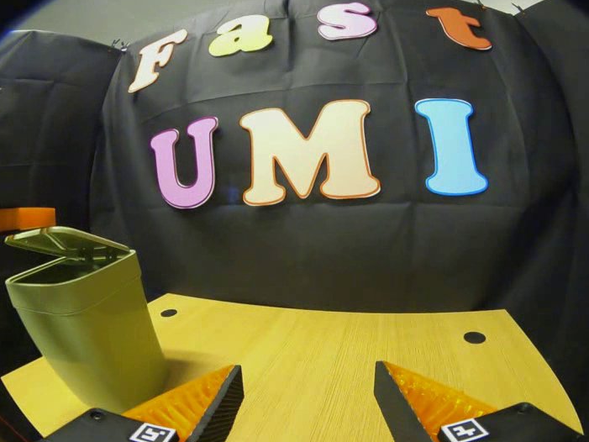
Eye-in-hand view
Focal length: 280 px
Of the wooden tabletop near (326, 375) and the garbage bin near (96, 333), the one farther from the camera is the wooden tabletop.
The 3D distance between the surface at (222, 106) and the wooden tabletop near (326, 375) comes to 84 cm.
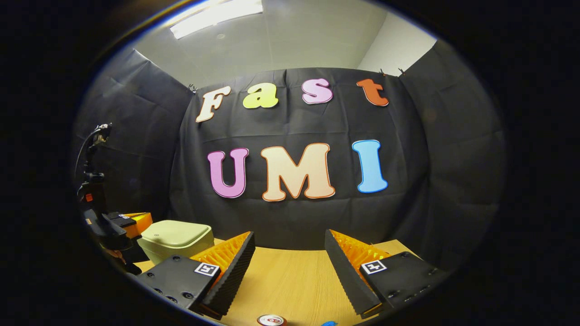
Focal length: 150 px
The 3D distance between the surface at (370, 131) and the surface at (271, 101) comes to 61 cm.
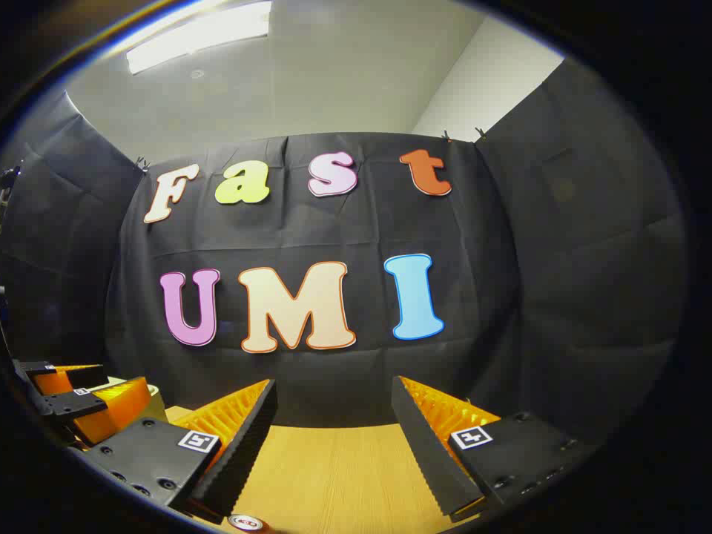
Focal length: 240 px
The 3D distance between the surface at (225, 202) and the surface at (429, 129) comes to 186 cm.
